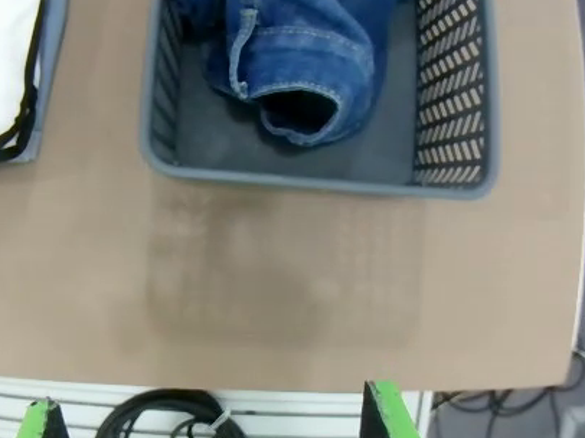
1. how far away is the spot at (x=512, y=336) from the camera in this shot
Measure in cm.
Its depth is about 46.3 cm.
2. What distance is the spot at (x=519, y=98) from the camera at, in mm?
I'd estimate 465 mm.
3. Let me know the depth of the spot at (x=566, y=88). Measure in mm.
About 474 mm from the camera.
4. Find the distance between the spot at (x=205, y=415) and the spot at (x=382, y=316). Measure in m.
Around 0.239 m, point to point.
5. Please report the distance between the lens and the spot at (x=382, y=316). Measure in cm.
I'd estimate 44.3 cm.
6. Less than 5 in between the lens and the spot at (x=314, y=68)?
No.
